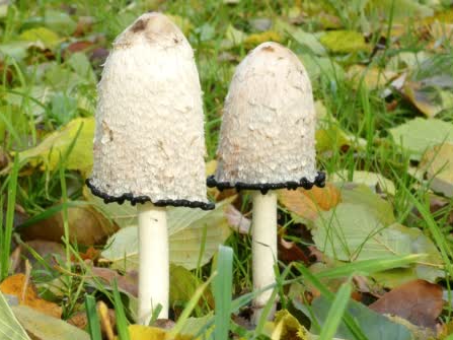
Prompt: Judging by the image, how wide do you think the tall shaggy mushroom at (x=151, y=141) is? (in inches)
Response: 2.1 inches

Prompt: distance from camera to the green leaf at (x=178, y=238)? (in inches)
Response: 29.5 inches

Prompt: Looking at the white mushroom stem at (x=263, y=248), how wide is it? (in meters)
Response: 0.013 meters

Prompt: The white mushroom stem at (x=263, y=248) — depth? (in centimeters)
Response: 69.0 centimeters

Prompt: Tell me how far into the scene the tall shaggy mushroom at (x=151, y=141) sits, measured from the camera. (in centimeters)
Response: 61.8 centimeters

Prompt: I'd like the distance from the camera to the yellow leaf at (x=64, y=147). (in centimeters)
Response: 83.4 centimeters

